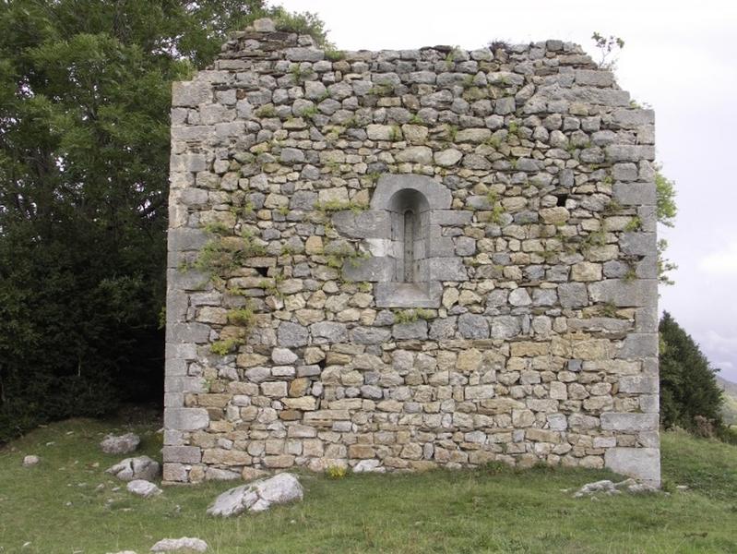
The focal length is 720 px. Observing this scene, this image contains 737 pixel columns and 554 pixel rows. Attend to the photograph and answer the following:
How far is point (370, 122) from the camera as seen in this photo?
30.6 feet

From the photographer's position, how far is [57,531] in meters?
7.68

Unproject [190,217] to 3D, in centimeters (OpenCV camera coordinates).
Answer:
(-231, -77, 938)

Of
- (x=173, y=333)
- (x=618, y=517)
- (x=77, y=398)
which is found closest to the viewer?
(x=618, y=517)

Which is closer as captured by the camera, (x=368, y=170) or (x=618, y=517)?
(x=618, y=517)

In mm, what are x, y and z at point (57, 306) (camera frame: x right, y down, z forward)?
(-5403, 505, 12578)

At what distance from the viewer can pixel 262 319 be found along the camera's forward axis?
921cm

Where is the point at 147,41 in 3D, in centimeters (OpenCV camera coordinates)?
(-468, -498, 1529)

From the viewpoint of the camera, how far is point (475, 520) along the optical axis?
7164 millimetres

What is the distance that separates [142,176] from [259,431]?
21.4 ft

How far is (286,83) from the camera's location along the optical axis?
9.45 metres

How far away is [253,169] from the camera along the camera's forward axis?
9.38 meters

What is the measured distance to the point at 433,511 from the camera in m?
7.49

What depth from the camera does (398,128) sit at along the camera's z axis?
9320 millimetres

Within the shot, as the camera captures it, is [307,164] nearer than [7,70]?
Yes

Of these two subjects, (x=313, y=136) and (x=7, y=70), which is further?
(x=7, y=70)

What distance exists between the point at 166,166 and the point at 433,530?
30.6 ft

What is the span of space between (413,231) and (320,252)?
1302mm

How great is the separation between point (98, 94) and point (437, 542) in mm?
11376

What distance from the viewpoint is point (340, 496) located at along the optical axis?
8.20m

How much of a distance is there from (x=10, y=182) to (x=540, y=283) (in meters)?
10.7

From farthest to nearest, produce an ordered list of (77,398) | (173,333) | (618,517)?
(77,398)
(173,333)
(618,517)

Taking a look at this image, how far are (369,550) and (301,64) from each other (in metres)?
6.12
